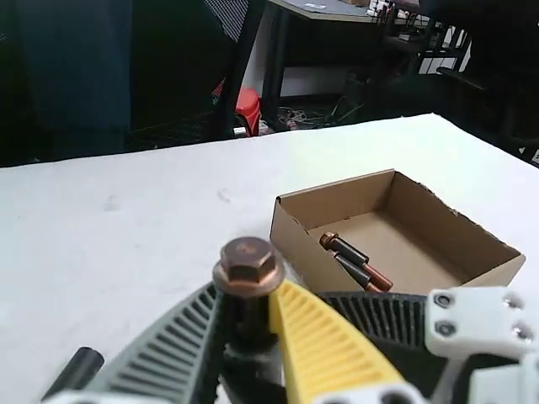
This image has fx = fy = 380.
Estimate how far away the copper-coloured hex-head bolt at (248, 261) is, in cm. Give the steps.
True size ≈ 1.9 cm
Edge pixels: (248, 237), (248, 297)
Size in the image = 297 - 237 = 60 px
Depth = focal length · true size / size in the image = 380 · 1.9 / 60 = 12.0 cm
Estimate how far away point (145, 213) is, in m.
0.47
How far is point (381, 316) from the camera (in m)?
0.14
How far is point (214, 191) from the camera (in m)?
0.52
